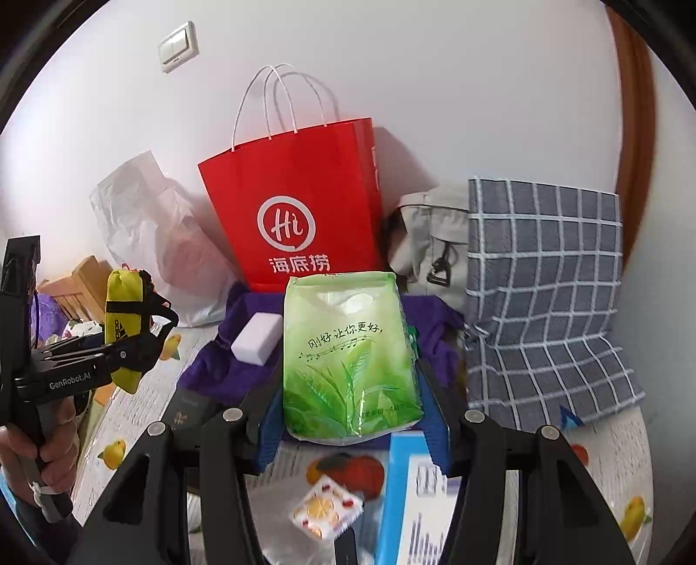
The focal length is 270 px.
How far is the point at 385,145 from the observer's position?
36.4 cm

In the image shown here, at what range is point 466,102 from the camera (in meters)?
0.294

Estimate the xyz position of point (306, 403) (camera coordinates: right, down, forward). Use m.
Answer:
(-0.017, 0.039, 0.090)

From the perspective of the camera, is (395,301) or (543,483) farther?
(395,301)

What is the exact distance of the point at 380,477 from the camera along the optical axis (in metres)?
0.232

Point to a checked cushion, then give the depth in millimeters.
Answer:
(543, 286), 269 millimeters

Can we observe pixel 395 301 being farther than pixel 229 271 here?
No

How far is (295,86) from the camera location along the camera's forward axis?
1.015 feet

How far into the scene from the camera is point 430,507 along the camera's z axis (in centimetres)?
15.8

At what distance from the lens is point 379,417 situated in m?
0.089

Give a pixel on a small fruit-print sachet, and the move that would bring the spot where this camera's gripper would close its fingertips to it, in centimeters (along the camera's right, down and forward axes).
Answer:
(326, 509), offset (-2.7, 17.1, 6.9)

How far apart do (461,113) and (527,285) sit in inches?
10.43

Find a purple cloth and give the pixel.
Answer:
[226,365]

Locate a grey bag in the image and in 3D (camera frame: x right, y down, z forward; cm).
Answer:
(430, 247), at (10.4, -6.4, 35.1)

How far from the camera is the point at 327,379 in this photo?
95 millimetres

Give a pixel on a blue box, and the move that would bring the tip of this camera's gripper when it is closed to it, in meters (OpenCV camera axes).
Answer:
[413,499], offset (0.047, 0.128, 0.037)

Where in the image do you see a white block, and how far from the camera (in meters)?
[257,339], 0.352 meters

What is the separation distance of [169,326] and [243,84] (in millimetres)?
387

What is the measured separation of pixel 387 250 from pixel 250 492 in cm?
37.5

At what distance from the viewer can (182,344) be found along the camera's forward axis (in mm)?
417

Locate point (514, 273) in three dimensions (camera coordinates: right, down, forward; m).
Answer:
(0.182, -0.025, 0.264)

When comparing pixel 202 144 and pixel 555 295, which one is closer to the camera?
pixel 555 295

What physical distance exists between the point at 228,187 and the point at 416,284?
30.4 cm
